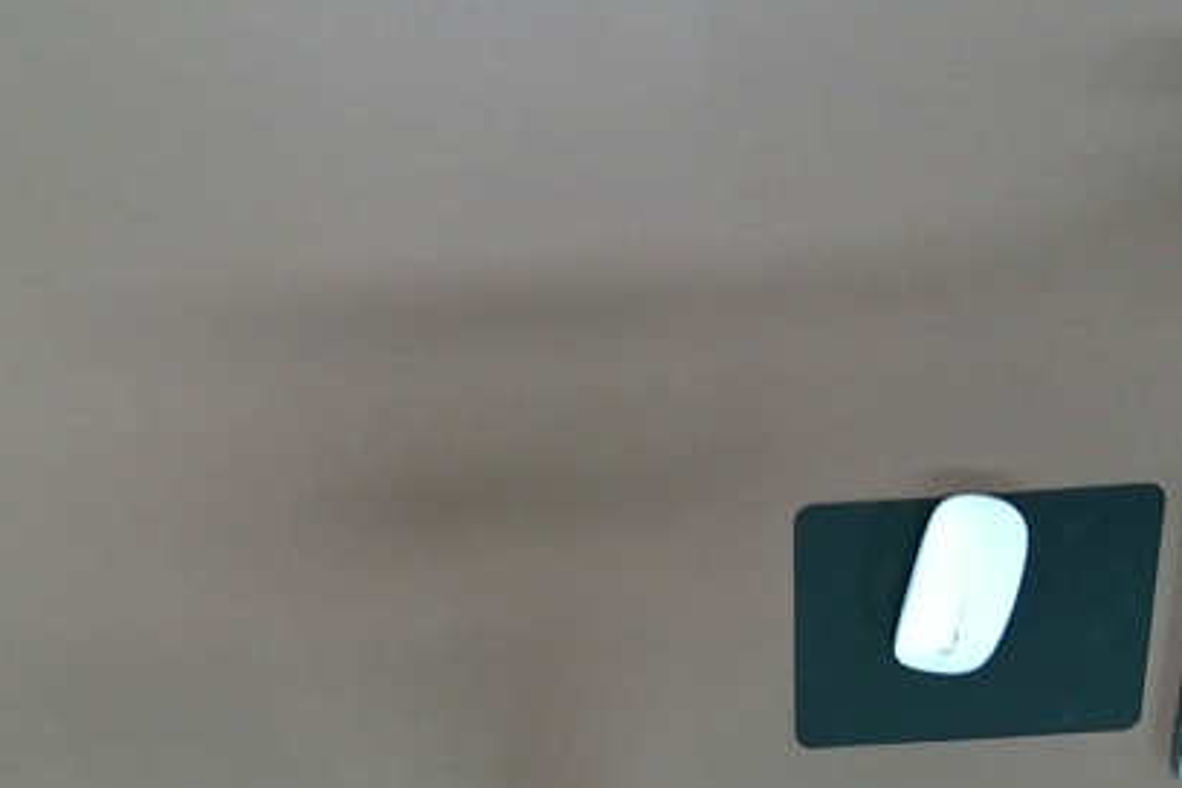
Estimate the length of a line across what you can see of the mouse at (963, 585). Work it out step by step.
Physical span ≈ 6.1 cm
Opposite edges: (915, 572), (1015, 600)
Span in the image = √((1015 − 915)² + (600 − 572)²) = 104 px
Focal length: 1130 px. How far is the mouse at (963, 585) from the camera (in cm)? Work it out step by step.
Depth = focal length × physical span / span in the image = 1130 × 6.1 / 104 = 66.3 cm
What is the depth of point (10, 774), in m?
0.71
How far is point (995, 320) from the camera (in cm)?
59.4
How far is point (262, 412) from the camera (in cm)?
62.3
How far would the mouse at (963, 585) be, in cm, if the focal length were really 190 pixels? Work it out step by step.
Depth = focal length × physical span / span in the image = 190 × 6.1 / 104 = 11.1 cm
